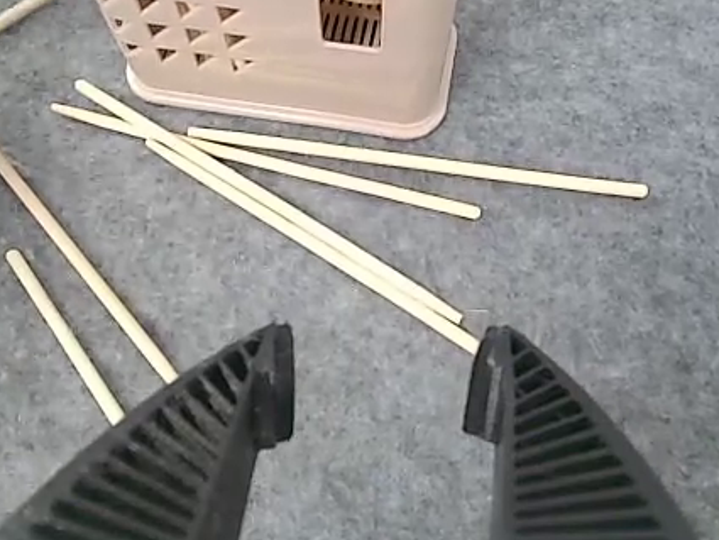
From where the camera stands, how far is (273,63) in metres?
0.297

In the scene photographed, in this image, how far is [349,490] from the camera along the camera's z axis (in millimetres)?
275

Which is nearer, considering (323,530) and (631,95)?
(323,530)

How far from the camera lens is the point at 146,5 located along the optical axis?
27.9cm

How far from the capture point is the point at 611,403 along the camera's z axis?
285 millimetres

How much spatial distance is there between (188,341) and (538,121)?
6.92 inches

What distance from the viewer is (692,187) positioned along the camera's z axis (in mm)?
319

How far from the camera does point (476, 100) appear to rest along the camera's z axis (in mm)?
337

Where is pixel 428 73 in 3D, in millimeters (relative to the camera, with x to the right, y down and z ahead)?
(27, -76, 293)

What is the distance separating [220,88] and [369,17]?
8.3 centimetres

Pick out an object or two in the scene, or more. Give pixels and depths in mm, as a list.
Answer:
- fanned sticks (307, 225): 311 mm

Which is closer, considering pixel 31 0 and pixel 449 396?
pixel 449 396

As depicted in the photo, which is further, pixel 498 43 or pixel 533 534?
pixel 498 43

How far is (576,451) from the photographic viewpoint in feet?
0.329

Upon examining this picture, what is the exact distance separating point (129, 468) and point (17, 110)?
287 millimetres

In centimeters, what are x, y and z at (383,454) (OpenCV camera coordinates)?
(0.9, 6.6, 27.9)

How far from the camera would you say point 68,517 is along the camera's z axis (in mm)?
86

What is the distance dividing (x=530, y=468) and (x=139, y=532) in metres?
0.048
